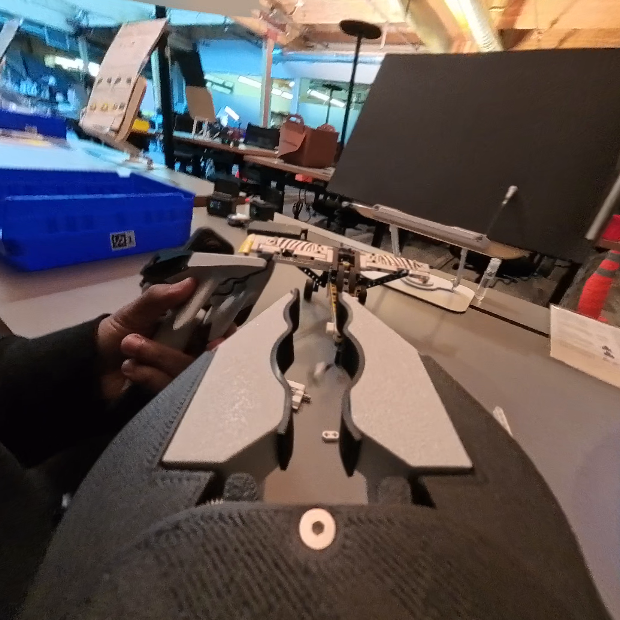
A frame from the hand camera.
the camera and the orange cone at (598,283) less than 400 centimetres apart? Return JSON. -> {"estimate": true}
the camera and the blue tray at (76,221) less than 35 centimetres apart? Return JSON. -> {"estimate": false}
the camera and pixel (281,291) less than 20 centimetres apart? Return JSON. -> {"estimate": false}
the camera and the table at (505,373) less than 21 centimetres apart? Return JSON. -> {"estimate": false}
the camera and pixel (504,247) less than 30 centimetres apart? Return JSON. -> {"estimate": false}
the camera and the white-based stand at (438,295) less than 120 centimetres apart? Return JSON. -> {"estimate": true}
